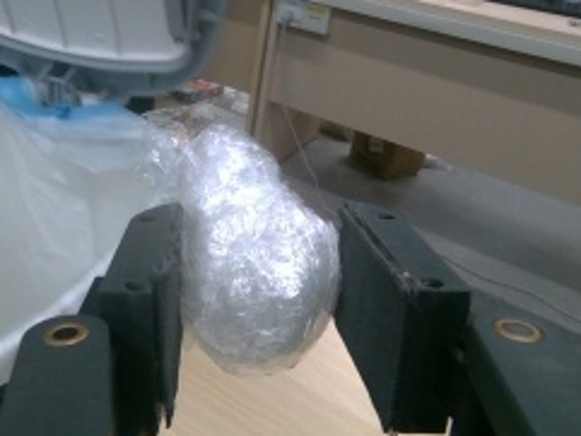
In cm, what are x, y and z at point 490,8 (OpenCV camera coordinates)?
(50.5, -53.9, 141.3)

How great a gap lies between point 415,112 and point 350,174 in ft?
1.700

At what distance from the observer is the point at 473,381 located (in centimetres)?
7.1

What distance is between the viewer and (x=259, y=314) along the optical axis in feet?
0.306

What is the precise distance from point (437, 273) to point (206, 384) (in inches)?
14.71

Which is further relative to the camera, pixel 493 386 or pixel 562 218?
pixel 562 218

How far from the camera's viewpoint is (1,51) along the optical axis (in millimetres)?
275

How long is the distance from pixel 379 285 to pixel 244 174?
0.041 m

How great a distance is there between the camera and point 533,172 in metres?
1.460

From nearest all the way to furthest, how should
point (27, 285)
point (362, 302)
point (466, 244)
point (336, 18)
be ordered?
point (362, 302)
point (27, 285)
point (336, 18)
point (466, 244)

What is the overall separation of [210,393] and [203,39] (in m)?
0.287

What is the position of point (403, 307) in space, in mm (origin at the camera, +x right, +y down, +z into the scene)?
(15, 12, 76)

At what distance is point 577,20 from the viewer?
4.777 ft

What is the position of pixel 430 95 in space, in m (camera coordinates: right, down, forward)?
(0.372, -0.334, 1.482)

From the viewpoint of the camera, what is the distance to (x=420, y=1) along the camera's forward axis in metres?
1.385

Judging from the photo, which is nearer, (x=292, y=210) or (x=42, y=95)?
(x=292, y=210)

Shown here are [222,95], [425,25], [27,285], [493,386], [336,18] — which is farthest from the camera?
[222,95]

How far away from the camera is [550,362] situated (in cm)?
6.6

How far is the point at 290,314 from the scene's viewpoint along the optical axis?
0.094 meters

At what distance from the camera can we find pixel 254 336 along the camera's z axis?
93 mm

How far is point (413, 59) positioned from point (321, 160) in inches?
26.58

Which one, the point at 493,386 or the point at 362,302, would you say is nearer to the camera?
the point at 493,386
